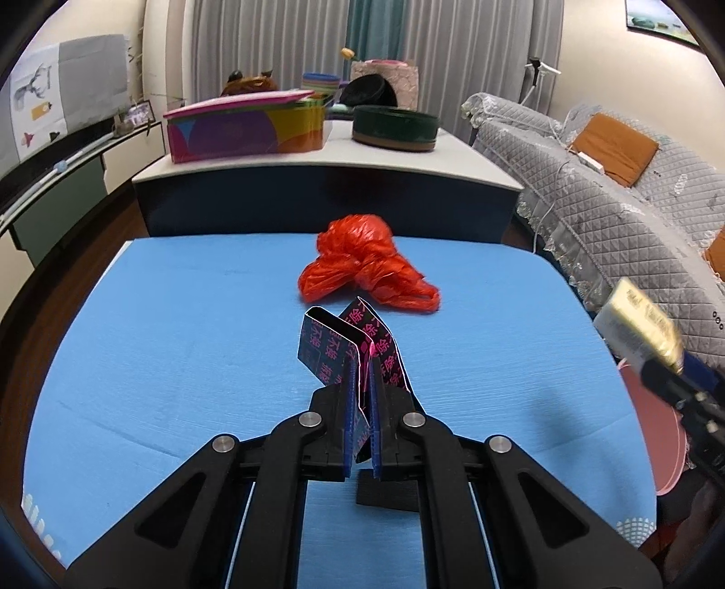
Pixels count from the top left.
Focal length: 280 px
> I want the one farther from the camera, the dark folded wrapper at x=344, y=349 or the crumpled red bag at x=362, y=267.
It's the crumpled red bag.
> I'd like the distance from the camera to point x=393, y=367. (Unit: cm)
That's 12.1 cm.
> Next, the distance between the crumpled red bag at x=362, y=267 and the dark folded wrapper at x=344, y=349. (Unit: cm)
Just about 13.8 cm.
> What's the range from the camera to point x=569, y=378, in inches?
That's 9.0 in.
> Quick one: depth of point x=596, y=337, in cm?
It's 27.2 cm away.
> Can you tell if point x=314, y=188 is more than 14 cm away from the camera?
yes
